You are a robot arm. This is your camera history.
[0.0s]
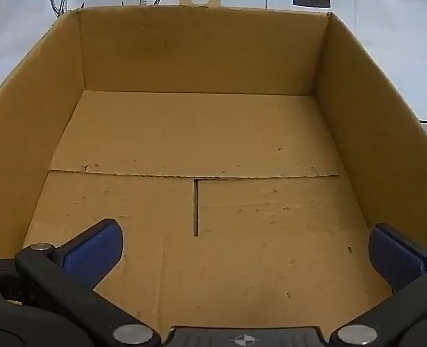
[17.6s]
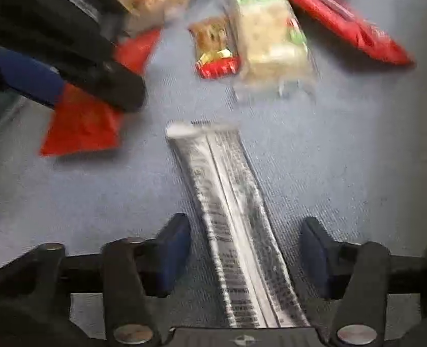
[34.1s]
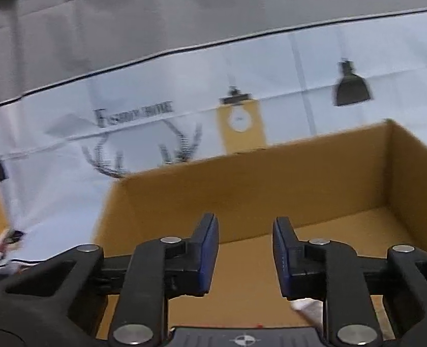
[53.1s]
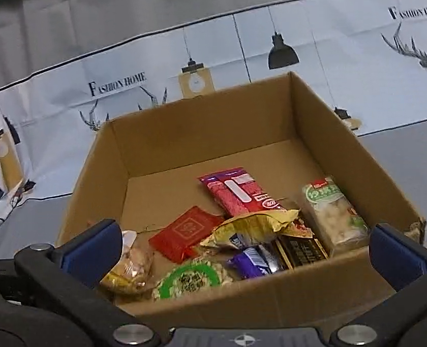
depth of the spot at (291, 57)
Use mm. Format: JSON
{"result_mm": 673}
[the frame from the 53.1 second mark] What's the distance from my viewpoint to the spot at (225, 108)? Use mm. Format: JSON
{"result_mm": 527}
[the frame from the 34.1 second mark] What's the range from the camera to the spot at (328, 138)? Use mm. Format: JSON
{"result_mm": 346}
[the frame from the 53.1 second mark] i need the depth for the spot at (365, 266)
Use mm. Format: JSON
{"result_mm": 226}
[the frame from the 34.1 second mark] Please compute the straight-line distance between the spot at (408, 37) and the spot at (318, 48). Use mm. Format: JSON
{"result_mm": 146}
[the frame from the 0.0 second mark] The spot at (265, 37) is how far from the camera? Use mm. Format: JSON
{"result_mm": 373}
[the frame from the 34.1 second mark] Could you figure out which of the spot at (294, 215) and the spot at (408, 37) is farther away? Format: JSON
{"result": "spot at (408, 37)"}
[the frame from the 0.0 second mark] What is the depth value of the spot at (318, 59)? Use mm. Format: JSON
{"result_mm": 389}
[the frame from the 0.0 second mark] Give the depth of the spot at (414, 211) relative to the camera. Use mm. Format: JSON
{"result_mm": 216}
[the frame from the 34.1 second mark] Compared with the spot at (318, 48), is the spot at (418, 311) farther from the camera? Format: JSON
{"result": false}
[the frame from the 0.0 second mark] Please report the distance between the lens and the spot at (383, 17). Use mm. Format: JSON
{"result_mm": 505}
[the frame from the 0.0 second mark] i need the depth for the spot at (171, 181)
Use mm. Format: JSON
{"result_mm": 326}
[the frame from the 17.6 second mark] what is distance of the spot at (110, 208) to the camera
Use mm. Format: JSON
{"result_mm": 193}
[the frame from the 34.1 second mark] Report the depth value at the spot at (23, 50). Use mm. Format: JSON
{"result_mm": 536}
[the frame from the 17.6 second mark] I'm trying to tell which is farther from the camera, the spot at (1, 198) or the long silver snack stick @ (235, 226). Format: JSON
{"result": "spot at (1, 198)"}
